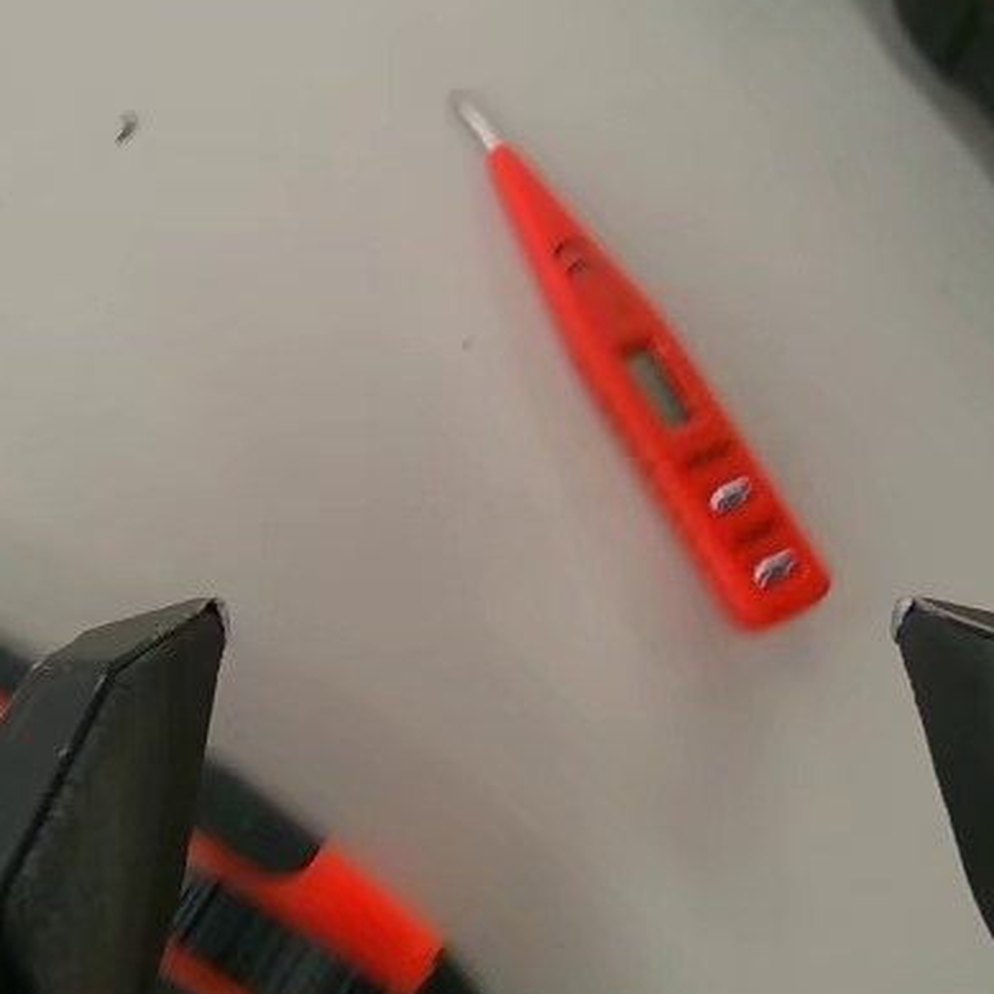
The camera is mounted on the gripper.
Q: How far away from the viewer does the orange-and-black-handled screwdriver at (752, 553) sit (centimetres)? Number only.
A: 16.0
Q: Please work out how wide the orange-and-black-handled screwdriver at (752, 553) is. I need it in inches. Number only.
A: 0.7
